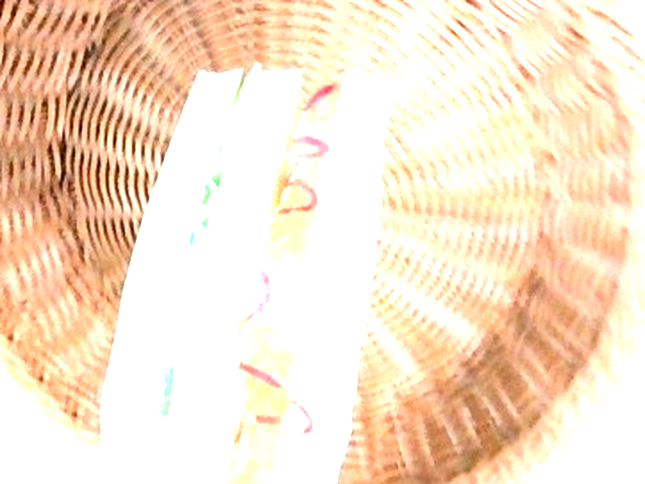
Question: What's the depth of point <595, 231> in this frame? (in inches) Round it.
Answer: 10

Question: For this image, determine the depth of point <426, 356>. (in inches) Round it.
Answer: 12

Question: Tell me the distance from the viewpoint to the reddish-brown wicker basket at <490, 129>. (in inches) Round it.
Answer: 11

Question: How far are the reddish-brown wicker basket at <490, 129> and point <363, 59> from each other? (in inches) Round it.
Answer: 2

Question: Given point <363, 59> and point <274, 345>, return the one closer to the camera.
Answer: point <274, 345>

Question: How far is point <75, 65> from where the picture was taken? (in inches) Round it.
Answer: 12

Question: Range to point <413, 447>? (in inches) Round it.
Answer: 12

